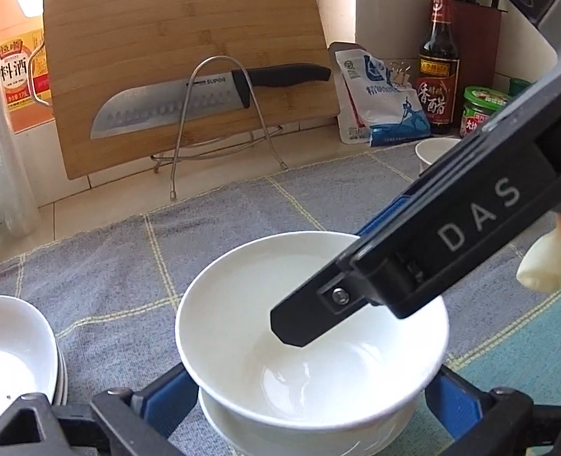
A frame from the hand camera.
In this picture, how far from the camera is the surface at (346,366) in millimetres? Answer in a sentence.
The camera is 164 millimetres from the surface at (346,366).
Give me the depth of the surface at (379,190). In millimetres, please. Tell me briefly.
Maybe 447 millimetres.
How far is the surface at (146,332) from the surface at (379,190) in millimetres? Answer in a sentence.
That's roughly 297 millimetres.
From the camera's viewpoint, is the surface at (146,332) closer in than the surface at (206,98)?
Yes.
So how far away from us is the surface at (179,413) in this picture in millimetres? Tell me briefly.
Maybe 114 millimetres.
Estimate the camera's range to the surface at (54,188). In millimetres, please. Answer in a sentence.
It's about 475 millimetres away.
Report the depth value at the surface at (177,204). In millimetres, please. Tell me briefly.
Approximately 436 millimetres.
